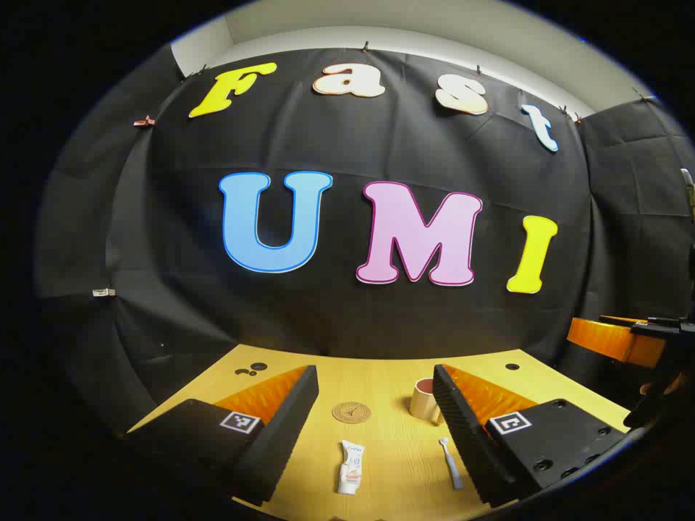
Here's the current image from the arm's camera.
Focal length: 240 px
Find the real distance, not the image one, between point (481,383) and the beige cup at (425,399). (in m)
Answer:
Approx. 0.379 meters
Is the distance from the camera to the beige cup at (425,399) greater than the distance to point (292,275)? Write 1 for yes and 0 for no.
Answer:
0
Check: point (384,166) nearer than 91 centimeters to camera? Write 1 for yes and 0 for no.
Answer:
1
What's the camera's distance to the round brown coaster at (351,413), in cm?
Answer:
Approx. 41.9 centimeters
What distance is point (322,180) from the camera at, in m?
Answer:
Approx. 0.600 meters
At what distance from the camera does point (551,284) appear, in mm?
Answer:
Approx. 602 millimeters
